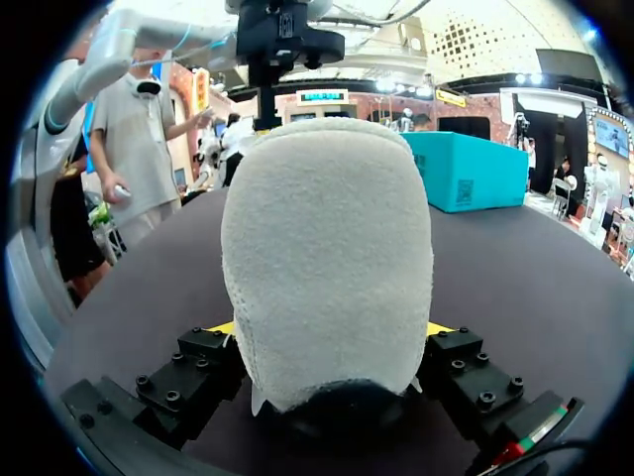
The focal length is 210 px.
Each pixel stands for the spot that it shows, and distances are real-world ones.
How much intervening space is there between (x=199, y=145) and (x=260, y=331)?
452.0 centimetres

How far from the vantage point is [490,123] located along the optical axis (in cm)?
379.9

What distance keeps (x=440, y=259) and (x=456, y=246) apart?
43 mm

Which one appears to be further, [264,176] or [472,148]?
[472,148]

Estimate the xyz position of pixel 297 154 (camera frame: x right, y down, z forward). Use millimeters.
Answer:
(-9, -25, 54)

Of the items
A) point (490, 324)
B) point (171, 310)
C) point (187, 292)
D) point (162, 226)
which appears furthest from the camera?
point (162, 226)

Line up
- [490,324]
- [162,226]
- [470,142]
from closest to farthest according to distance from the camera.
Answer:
[490,324] < [470,142] < [162,226]

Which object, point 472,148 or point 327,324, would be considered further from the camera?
point 472,148

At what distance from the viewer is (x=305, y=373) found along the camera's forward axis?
0.05m

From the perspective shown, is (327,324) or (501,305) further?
(501,305)

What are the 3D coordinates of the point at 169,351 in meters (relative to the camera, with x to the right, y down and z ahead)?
(-0.127, 0.085, 0.112)

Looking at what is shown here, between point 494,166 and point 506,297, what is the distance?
304 millimetres

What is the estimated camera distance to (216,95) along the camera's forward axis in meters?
4.08

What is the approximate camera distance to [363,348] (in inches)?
2.10

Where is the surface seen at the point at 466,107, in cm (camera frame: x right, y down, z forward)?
(386.5, -390.4, 409.0)

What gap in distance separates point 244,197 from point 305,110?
6.77 m

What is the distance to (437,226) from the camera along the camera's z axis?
280 mm

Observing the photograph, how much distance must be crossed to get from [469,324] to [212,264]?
0.28 meters

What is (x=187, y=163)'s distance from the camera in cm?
330.0

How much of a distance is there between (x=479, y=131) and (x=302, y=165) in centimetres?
637.5

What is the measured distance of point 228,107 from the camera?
15.935 feet

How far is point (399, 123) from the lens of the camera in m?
3.97

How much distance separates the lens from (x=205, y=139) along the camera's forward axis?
319.9 centimetres
